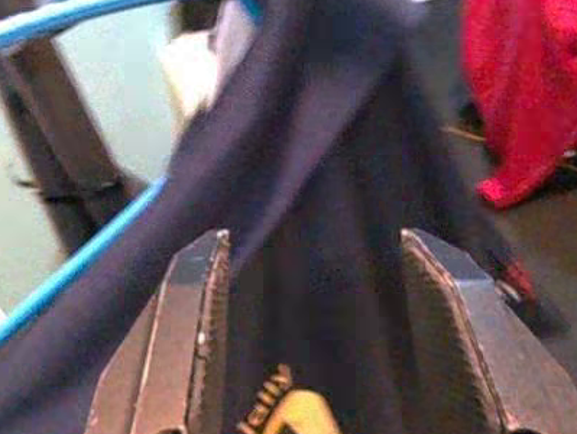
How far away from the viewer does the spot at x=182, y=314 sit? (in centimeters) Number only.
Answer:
8.1
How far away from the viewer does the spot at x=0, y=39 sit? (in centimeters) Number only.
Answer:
13.7
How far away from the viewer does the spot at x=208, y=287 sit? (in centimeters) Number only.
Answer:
8.7
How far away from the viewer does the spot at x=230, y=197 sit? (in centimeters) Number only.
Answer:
14.8
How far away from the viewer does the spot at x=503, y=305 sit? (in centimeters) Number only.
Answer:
8.4
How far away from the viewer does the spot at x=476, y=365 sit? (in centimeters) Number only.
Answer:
7.6
